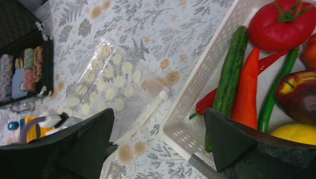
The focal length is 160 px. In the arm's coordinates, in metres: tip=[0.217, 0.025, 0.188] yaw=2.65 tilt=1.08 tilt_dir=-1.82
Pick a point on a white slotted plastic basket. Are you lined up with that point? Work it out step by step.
White slotted plastic basket: at (193, 93)
Going straight down, the gripper lands at: (195, 112)
Gap right in the image ≈ -0.001 m
Gap up in the image ≈ 0.035 m
Image right, in the arm's axes = (cos(yaw), sin(yaw)) = (cos(2.65), sin(2.65)) = (-0.882, 0.472)
Image up, in the arm's axes = (-sin(yaw), cos(yaw)) = (-0.472, -0.882)
Move = gap right · image right + gap up · image up = -0.001 · (-0.882, 0.472) + 0.035 · (-0.472, -0.882) = (-0.016, -0.031) m
Goal = tip + move = (0.217, 0.025) + (-0.016, -0.031) = (0.201, -0.006) m
Distance to move = √((-0.016)² + (-0.031)²) = 0.035 m
Lined up (within 0.02 m)? 0.035 ≥ 0.02, so no
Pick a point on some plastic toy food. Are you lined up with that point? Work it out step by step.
Plastic toy food: at (246, 85)
Going straight down, the gripper lands at: (195, 112)
Gap right in the image ≈ 0.083 m
Gap up in the image ≈ 0.041 m
Image right, in the arm's axes = (cos(yaw), sin(yaw)) = (cos(2.65), sin(2.65)) = (-0.882, 0.472)
Image up, in the arm's axes = (-sin(yaw), cos(yaw)) = (-0.472, -0.882)
Move = gap right · image right + gap up · image up = 0.083 · (-0.882, 0.472) + 0.041 · (-0.472, -0.882) = (-0.093, 0.003) m
Goal = tip + move = (0.217, 0.025) + (-0.093, 0.003) = (0.124, 0.028) m
Distance to move = √((-0.093)² + 0.003²) = 0.093 m
Lined up (within 0.02 m)? 0.093 ≥ 0.02, so no
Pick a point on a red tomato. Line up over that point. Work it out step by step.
Red tomato: at (281, 24)
Going straight down, the gripper lands at: (195, 112)
Gap right in the image ≈ 0.131 m
Gap up in the image ≈ 0.119 m
Image right, in the arm's axes = (cos(yaw), sin(yaw)) = (cos(2.65), sin(2.65)) = (-0.882, 0.472)
Image up, in the arm's axes = (-sin(yaw), cos(yaw)) = (-0.472, -0.882)
Move = gap right · image right + gap up · image up = 0.131 · (-0.882, 0.472) + 0.119 · (-0.472, -0.882) = (-0.172, -0.043) m
Goal = tip + move = (0.217, 0.025) + (-0.172, -0.043) = (0.045, -0.018) m
Distance to move = √((-0.172)² + (-0.043)²) = 0.177 m
Lined up already (within 0.02 m)? 0.177 ≥ 0.02, so no
